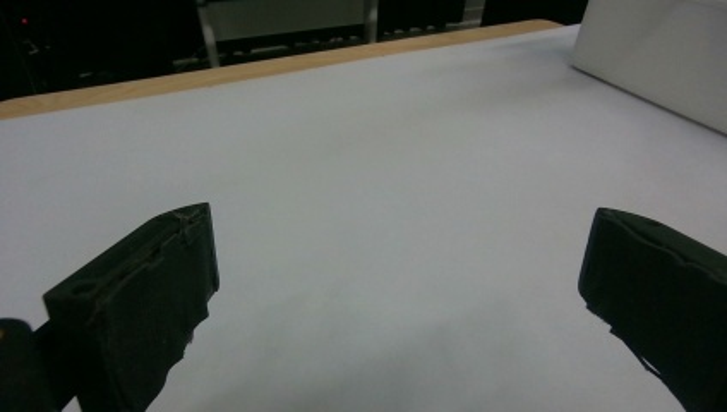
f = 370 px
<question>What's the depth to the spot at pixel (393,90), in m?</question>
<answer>Looks like 0.369 m.</answer>
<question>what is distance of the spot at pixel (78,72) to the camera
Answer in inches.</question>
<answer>About 63.8 in from the camera.</answer>
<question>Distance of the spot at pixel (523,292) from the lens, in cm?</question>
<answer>It's about 19.3 cm away.</answer>
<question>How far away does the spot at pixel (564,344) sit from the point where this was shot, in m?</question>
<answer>The depth is 0.171 m.</answer>
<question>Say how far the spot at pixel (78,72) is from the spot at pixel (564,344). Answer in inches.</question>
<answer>Close to 81.9 in.</answer>
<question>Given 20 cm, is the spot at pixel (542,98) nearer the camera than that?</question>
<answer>nope</answer>
